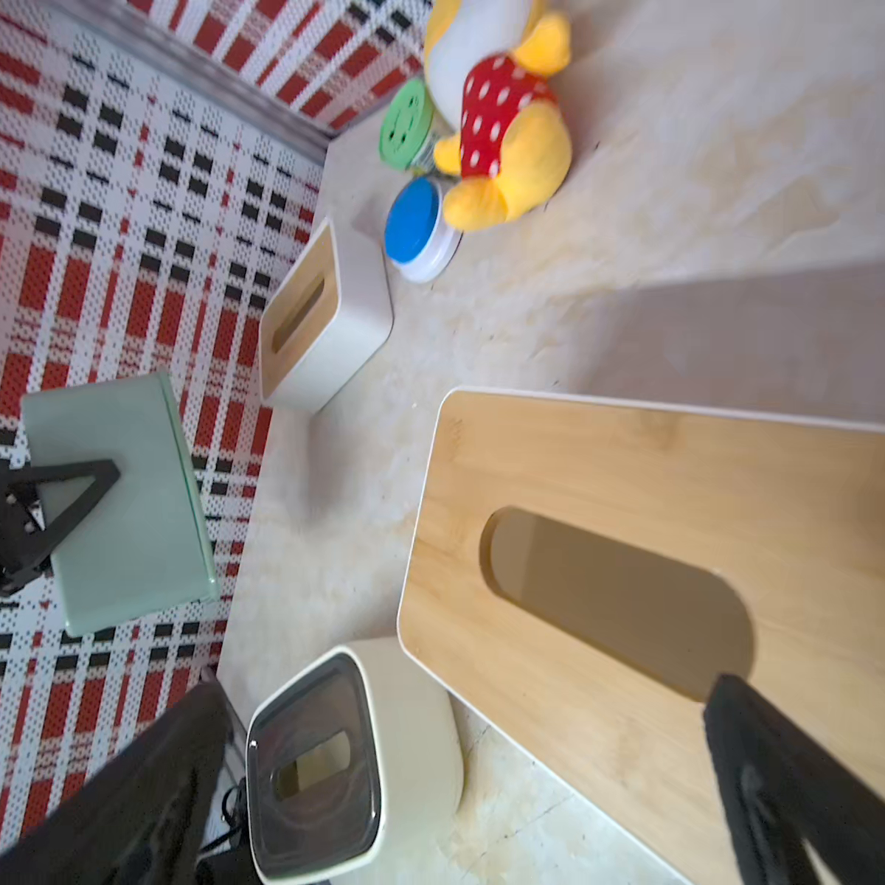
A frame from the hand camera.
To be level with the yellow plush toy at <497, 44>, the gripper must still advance 35.1 cm.
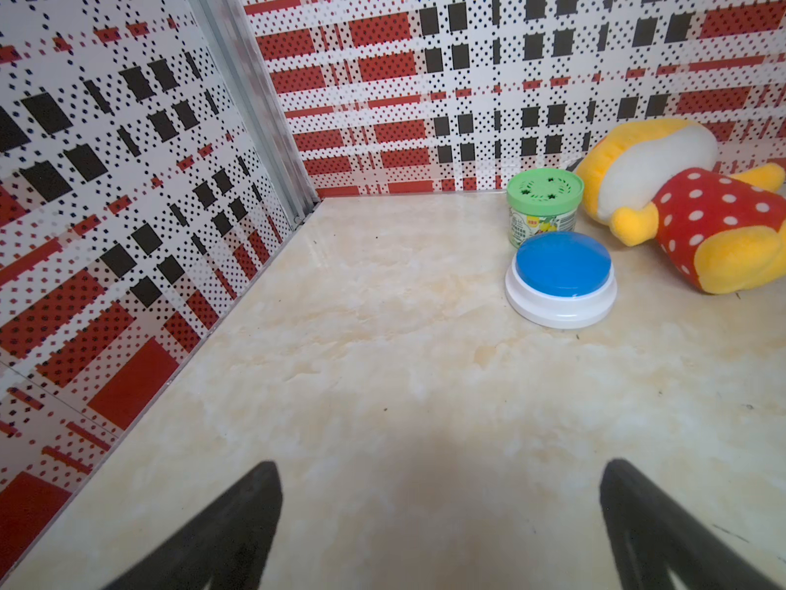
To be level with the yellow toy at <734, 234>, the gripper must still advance 14.7 cm.
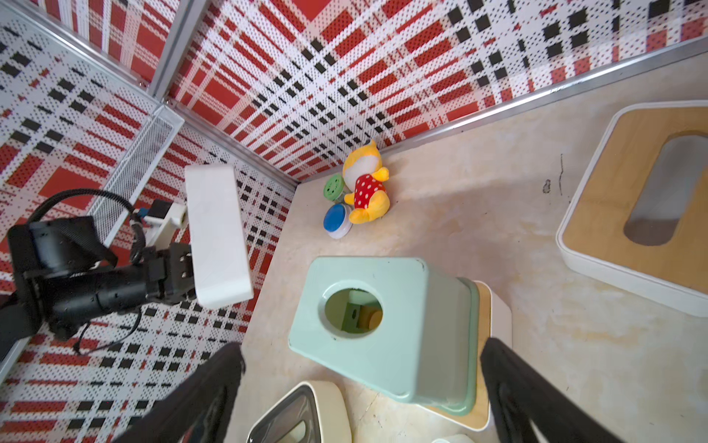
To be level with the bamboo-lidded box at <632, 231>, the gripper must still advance 15.5 cm.
